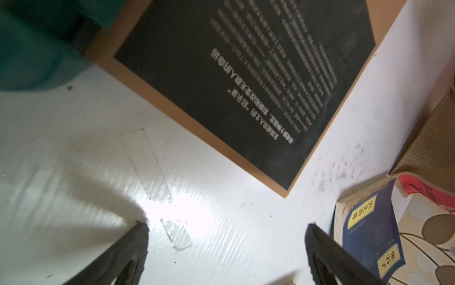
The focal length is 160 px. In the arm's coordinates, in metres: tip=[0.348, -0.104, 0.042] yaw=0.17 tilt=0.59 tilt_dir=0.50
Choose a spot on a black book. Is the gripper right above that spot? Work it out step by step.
Black book: at (245, 87)
Going straight down, the gripper lands at: (206, 204)
Offset right in the image ≈ 0.019 m
Offset up in the image ≈ 0.077 m
Image right, in the arm's axes = (cos(yaw), sin(yaw)) = (cos(0.17), sin(0.17)) = (0.986, 0.169)
Image up, in the arm's axes = (-sin(yaw), cos(yaw)) = (-0.169, 0.986)
Move = offset right × image right + offset up × image up = 0.019 × (0.986, 0.169) + 0.077 × (-0.169, 0.986) = (0.006, 0.079) m
Goal = tip + move = (0.348, -0.104) + (0.006, 0.079) = (0.354, -0.025) m
Length of the move = √(0.006² + 0.079²) = 0.079 m
Lined up (within 0.02 m)? 0.079 ≥ 0.02, so no
